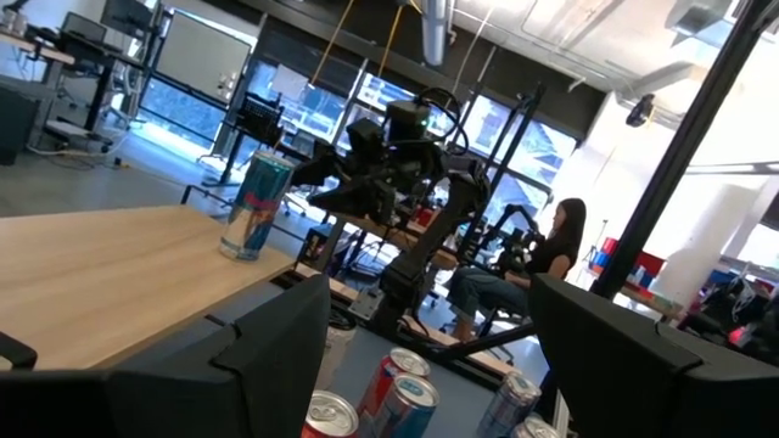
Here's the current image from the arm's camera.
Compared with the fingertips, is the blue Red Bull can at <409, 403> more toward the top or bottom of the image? bottom
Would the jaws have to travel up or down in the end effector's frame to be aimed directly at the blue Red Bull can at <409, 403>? down
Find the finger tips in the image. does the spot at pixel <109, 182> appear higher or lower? higher
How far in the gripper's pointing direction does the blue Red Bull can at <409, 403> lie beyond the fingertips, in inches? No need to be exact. 9
